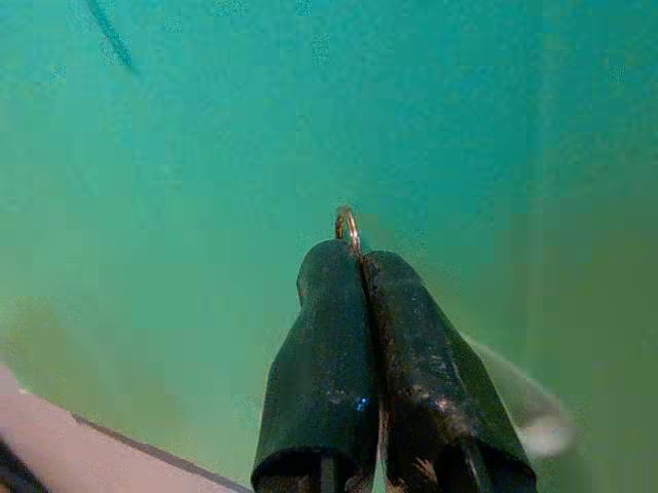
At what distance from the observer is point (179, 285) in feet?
0.65

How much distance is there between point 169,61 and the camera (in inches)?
5.37

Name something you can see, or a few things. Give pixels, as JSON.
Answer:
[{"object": "small gold key ring", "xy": [349, 222]}]

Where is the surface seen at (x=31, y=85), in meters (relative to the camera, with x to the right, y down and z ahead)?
(-0.128, -0.069, 0.180)

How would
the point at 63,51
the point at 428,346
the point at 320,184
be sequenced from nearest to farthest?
1. the point at 428,346
2. the point at 320,184
3. the point at 63,51

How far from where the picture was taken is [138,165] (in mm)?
170

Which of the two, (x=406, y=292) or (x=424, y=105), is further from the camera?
(x=424, y=105)

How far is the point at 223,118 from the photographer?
135 millimetres

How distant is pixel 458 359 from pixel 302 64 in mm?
85

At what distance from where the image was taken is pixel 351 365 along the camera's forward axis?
0.198ft

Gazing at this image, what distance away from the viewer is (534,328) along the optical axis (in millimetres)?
117

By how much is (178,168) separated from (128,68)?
39 millimetres

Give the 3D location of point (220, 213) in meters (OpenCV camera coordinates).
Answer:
(-0.040, -0.012, 0.158)

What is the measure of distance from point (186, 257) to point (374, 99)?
4.62 inches

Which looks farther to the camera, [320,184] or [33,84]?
[33,84]

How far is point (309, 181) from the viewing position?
0.12 m

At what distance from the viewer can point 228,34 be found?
4.66 inches
